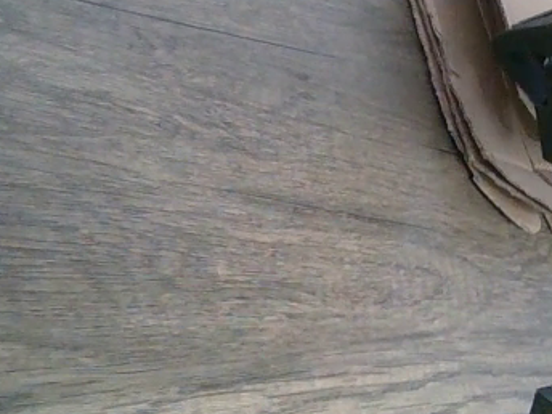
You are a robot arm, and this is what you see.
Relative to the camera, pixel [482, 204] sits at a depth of 0.32 meters.
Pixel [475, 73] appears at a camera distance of 0.34 meters.
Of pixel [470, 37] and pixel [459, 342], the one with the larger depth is pixel [470, 37].
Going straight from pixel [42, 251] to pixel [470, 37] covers 0.27 meters.
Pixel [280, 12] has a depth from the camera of 0.28 meters.
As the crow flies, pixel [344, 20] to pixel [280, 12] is 0.04 meters.
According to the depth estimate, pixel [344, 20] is 0.31 meters from the camera.
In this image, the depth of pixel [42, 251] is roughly 0.18 meters.
